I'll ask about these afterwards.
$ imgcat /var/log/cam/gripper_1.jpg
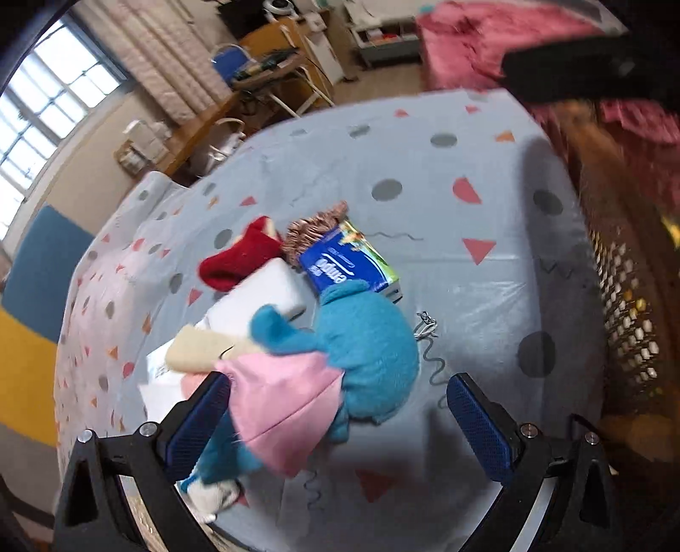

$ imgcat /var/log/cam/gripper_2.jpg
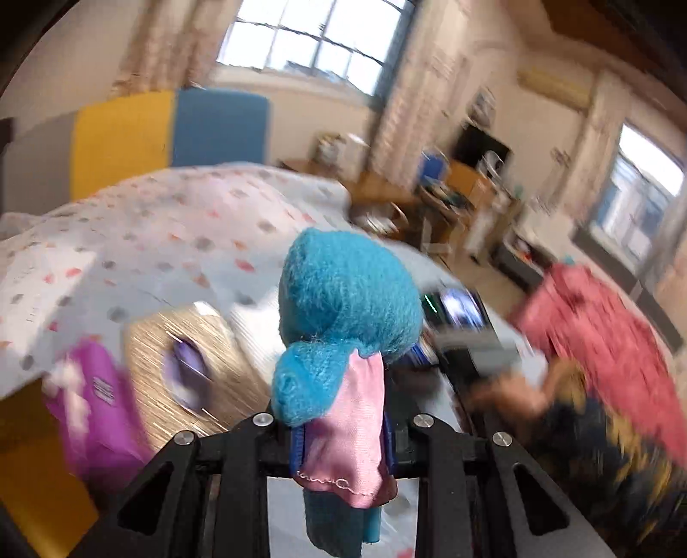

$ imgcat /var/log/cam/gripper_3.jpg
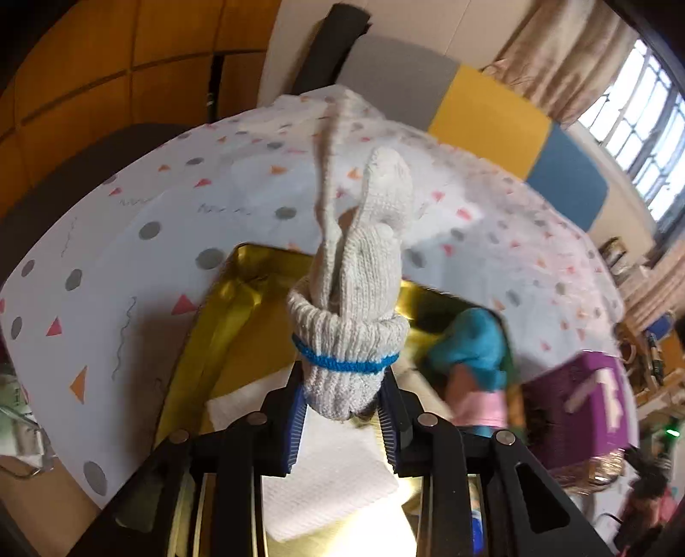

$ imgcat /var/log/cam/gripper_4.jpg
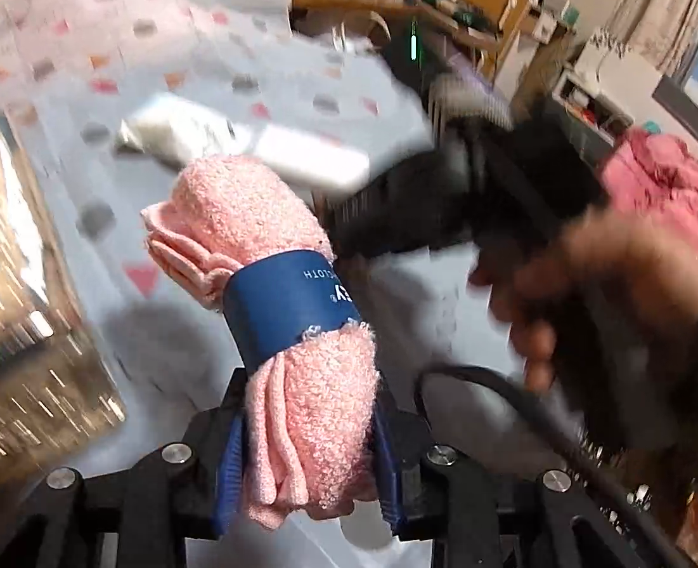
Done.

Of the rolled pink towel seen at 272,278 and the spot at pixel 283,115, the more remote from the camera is the spot at pixel 283,115.
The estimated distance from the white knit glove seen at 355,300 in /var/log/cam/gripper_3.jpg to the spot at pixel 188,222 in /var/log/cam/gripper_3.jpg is 28.4 cm.
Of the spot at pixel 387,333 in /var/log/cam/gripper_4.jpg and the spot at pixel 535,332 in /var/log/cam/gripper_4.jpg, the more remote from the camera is the spot at pixel 387,333 in /var/log/cam/gripper_4.jpg.
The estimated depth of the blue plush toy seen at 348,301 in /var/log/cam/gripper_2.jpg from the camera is 8.6 cm.
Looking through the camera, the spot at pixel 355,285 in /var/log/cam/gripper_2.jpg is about 8.8 cm away.
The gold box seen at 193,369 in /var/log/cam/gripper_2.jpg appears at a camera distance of 19.6 cm.
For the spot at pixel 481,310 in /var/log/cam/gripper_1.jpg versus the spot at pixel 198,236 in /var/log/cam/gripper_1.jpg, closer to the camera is the spot at pixel 481,310 in /var/log/cam/gripper_1.jpg.
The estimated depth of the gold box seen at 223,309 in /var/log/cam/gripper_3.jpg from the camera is 20.7 cm.
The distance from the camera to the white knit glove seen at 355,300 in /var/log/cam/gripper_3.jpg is 8.6 cm.
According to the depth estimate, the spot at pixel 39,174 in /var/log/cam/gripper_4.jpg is 24.2 cm from the camera.
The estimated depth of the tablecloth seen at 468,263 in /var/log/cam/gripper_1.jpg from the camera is 18.2 cm.
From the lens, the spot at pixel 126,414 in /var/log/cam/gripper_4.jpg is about 16.9 cm away.
